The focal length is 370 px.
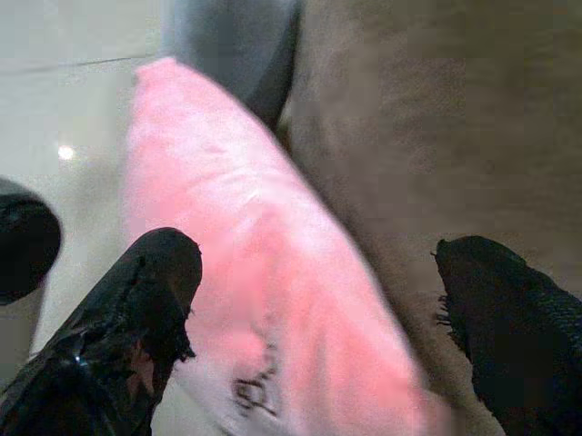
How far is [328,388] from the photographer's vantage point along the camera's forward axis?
0.444ft

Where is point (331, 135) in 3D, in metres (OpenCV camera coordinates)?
(0.023, -0.048, 0.219)

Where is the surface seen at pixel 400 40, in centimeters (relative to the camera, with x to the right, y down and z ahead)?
(6.1, -10.0, 20.7)

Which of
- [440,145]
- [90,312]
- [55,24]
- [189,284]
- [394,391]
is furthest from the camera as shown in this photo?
[55,24]

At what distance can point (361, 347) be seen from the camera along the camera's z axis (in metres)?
0.14

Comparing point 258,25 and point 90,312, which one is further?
point 258,25

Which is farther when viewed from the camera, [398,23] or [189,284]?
[398,23]

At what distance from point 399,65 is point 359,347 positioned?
14.9 centimetres

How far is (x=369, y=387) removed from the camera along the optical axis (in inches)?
5.15

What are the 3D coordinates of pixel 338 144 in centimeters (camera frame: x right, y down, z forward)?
(2.7, -4.1, 21.2)

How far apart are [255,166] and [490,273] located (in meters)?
0.15

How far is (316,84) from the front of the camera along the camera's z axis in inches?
9.55

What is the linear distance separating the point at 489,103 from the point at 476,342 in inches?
5.30

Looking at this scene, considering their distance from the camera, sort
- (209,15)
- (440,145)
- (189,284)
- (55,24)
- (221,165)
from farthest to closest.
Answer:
(55,24), (209,15), (221,165), (440,145), (189,284)

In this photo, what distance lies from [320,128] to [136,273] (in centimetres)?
17.9

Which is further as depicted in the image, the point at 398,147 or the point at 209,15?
the point at 209,15

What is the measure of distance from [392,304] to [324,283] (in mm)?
34

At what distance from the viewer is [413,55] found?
0.20 meters

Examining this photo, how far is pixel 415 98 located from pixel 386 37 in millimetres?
50

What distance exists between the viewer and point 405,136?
0.18 metres

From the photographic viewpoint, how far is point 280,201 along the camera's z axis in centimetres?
19.2

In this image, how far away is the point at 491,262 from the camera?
81mm

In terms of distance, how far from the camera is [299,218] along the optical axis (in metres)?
0.18
